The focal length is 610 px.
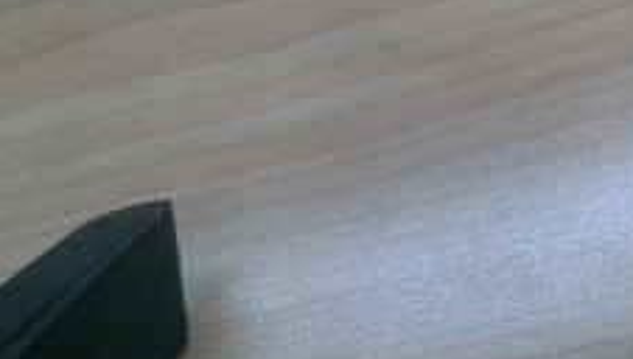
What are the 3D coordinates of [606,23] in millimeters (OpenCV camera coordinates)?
(61, -33, 121)

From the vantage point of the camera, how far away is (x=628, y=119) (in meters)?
0.110

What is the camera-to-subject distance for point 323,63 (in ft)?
0.412

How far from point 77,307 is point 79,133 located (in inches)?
2.59

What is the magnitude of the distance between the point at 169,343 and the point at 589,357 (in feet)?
0.211

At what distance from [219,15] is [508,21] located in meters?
0.062

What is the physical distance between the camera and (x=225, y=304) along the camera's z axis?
0.105 metres

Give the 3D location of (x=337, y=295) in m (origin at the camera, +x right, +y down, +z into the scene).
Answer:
(0.004, 0.020, 0.103)

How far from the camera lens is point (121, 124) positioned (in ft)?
0.409

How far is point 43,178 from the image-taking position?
12.1cm

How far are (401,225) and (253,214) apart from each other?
0.027 meters

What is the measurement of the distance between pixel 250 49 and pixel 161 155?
0.095ft

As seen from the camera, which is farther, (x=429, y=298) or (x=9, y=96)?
(x=9, y=96)

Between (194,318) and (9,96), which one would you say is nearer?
(194,318)

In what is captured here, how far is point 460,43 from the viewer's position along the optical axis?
4.86 inches

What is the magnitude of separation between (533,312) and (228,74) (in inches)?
2.96

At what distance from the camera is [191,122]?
123 mm

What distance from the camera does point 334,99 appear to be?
0.121m

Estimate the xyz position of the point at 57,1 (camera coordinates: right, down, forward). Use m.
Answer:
(-0.055, -0.039, 0.143)

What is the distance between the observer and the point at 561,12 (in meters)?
0.124
